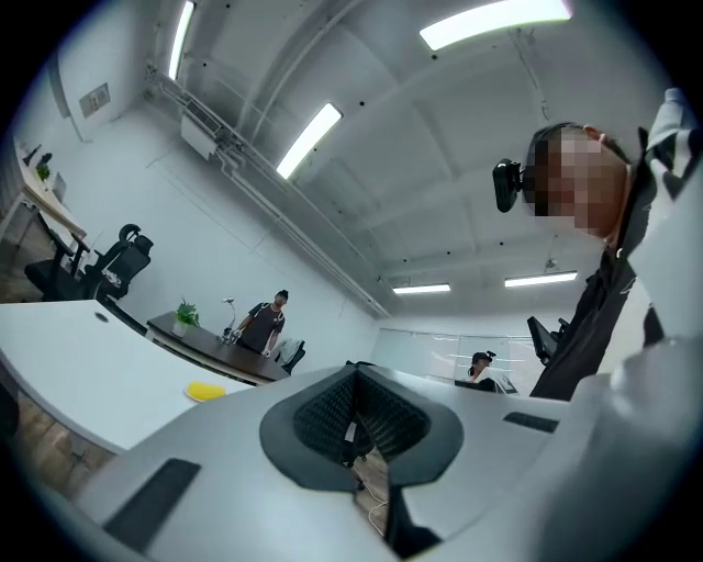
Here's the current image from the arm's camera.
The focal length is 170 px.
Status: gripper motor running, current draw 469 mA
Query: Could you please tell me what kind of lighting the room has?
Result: Bright, white ceiling lights
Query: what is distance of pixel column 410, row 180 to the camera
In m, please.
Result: ~2.4 metres
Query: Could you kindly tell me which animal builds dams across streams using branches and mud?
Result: The beaver
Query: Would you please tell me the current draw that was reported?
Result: 469 mA
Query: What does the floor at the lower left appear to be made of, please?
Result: It appears to be made of wood or wood-look planks.
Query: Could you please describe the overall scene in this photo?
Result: This is a wide, fisheye view of a white-walled office or workshop, with part of a gripper in the foreground. There are desks, office chairs and a potted plant, and a few people are around the room. One person with a pixelated face is close to the camera on the right, wearing a device on their head.
